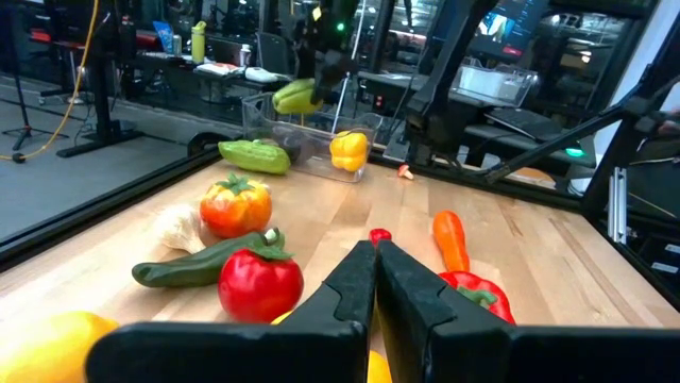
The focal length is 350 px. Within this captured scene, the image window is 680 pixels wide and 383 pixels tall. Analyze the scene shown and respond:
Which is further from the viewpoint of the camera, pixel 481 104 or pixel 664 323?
pixel 481 104

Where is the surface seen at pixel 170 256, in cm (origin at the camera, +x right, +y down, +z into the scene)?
(-18.4, 6.6, 36.4)

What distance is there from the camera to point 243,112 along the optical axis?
63.6 centimetres

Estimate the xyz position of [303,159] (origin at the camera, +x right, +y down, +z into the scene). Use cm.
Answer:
(-7.4, -6.7, 64.1)

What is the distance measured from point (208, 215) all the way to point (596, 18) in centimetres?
435.0

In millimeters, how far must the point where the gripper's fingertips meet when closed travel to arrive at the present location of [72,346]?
220

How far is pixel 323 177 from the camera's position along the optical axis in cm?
64.8

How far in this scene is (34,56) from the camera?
135.31 inches

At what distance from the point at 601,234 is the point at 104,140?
3.288 metres

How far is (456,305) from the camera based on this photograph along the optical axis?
0.064 meters

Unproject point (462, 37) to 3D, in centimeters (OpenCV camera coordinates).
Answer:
(22.9, -30.1, 65.5)

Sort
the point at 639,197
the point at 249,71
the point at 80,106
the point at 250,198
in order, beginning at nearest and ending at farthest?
the point at 250,198 → the point at 639,197 → the point at 249,71 → the point at 80,106

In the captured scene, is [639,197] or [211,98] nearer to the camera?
[639,197]

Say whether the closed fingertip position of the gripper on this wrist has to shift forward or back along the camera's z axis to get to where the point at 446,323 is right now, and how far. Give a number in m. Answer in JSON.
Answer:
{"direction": "back", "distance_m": 0.052}

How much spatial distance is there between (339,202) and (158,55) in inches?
80.05

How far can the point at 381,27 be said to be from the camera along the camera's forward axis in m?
1.221

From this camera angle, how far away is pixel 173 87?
11.781ft

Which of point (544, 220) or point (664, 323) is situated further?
point (544, 220)

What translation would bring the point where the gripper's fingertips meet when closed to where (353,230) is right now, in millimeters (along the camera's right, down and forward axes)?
(4, 30, 377)

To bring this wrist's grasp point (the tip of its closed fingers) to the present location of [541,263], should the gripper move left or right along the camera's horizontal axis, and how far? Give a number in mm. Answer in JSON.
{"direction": "right", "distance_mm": 276}

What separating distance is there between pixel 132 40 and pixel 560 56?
386.0 cm

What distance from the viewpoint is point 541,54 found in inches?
141.26

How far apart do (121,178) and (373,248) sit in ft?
8.736

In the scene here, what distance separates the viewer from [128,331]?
35mm

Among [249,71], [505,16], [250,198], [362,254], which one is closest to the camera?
[362,254]

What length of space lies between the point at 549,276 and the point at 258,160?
1.563 feet

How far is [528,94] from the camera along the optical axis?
132.1cm
